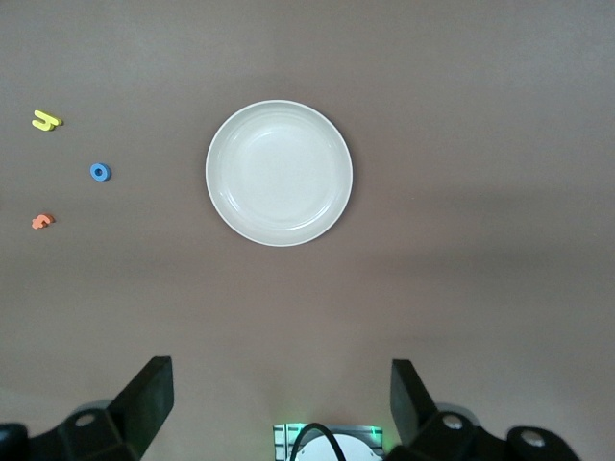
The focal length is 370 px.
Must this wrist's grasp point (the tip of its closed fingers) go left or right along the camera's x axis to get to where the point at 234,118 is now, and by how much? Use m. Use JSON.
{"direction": "left", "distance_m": 0.087}

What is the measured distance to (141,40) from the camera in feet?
1.56

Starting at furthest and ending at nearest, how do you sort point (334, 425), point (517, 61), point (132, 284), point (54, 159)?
point (334, 425) → point (132, 284) → point (54, 159) → point (517, 61)

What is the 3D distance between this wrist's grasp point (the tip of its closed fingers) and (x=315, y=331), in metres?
0.45

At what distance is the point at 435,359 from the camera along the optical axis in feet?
1.99

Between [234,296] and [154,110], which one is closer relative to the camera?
[154,110]

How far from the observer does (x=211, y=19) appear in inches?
18.31

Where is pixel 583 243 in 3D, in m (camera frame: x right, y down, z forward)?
(0.396, 0.017, 0.532)

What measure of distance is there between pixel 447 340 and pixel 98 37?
664 millimetres

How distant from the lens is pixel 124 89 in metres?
0.50

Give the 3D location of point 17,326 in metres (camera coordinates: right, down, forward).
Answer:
(-0.499, 0.161, 0.629)

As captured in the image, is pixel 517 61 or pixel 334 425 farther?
pixel 334 425

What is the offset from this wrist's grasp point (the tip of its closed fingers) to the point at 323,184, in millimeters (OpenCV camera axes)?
(30, -126, 358)

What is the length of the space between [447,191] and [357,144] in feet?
0.47

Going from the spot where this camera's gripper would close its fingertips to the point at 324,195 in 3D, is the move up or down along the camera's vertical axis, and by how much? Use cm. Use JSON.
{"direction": "up", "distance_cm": 11.1}

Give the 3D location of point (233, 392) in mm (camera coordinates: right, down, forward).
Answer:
(-135, 281, 649)

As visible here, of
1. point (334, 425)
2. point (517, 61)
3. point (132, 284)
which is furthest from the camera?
point (334, 425)

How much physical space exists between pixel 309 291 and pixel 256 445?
338mm

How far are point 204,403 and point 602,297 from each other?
0.67 meters

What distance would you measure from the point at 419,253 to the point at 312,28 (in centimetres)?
33.9

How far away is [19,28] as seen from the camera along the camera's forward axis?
480 millimetres

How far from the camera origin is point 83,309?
61.2 cm

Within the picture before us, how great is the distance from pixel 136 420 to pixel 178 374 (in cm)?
58.3

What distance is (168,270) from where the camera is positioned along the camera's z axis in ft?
1.91

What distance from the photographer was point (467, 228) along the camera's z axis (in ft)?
1.75

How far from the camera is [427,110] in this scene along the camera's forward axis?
1.596 feet

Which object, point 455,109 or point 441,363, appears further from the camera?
point 441,363
